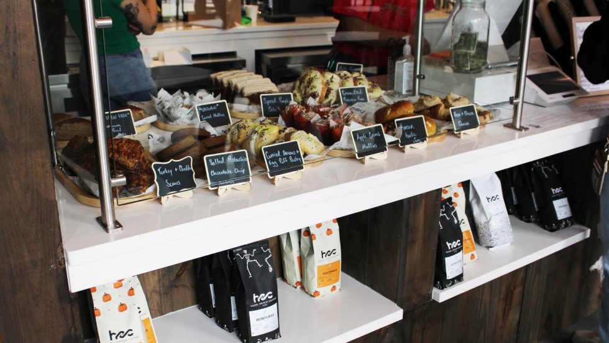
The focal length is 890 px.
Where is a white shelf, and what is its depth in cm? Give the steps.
Position in the image: (513, 255)
Opposite edges: (431, 294), (580, 225)
Size in the image = √((580 − 431)² + (294 − 225)²) = 164 px
Real size ≈ 50.6 cm
Distance from the camera = focal length × real size ÷ size in the image = 890 × 50.6 ÷ 164 = 274.6 cm
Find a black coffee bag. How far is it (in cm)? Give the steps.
Position in the image: (448, 248)
Opposite edges: (448, 286), (450, 197)
Size in the image = √((450 − 448)² + (286 − 197)²) = 89 px
Real size ≈ 25.3 cm
Distance from the camera = focal length × real size ÷ size in the image = 890 × 25.3 ÷ 89 = 253.0 cm
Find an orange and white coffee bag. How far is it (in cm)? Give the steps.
Position in the image: (321, 258)
Opposite edges: (320, 295), (321, 223)
Size in the image = √((321 − 320)² + (295 − 223)²) = 72 px
Real size ≈ 19.6 cm
Distance from the camera = focal length × real size ÷ size in the image = 890 × 19.6 ÷ 72 = 242.3 cm
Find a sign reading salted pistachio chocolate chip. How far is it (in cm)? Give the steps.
Position in the image: (227, 169)
Opposite edges: (205, 172), (249, 165)
Size in the image = √((249 − 205)² + (172 − 165)²) = 45 px
Real size ≈ 10.4 cm
Distance from the camera = focal length × real size ÷ size in the image = 890 × 10.4 ÷ 45 = 205.7 cm
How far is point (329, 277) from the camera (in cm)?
244.2
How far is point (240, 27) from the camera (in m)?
2.925
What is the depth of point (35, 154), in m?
1.843
